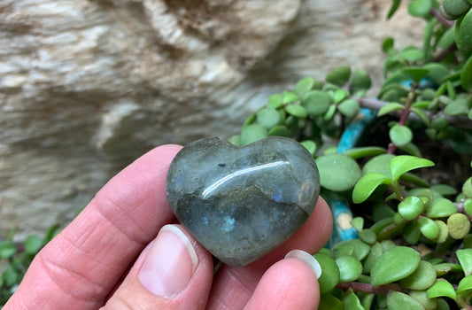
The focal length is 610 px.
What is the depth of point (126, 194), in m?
0.175
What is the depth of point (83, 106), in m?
0.230
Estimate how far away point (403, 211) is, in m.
0.156
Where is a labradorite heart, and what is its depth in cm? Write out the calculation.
Pixel: (243, 195)
Edge pixels: (168, 200), (319, 188)
Size in the image = √((319 − 168)² + (200 − 188)²) = 151 px
Physical size ≈ 3.8 cm
Depth = focal length × physical size / size in the image = 610 × 3.8 / 151 = 15.4 cm
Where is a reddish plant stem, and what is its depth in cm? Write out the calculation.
Pixel: (404, 114)
Edge pixels: (390, 153), (415, 83)
Size in the image = √((415 − 390)² + (153 − 83)²) = 74 px
Physical size ≈ 2.3 cm
Depth = focal length × physical size / size in the image = 610 × 2.3 / 74 = 19.0 cm
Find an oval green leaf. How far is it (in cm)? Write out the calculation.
Pixel: (394, 265)
Edge pixels: (371, 278), (417, 252)
Size in the image = √((417 − 371)² + (278 − 252)²) = 53 px
Physical size ≈ 1.3 cm
Depth = focal length × physical size / size in the image = 610 × 1.3 / 53 = 15.0 cm
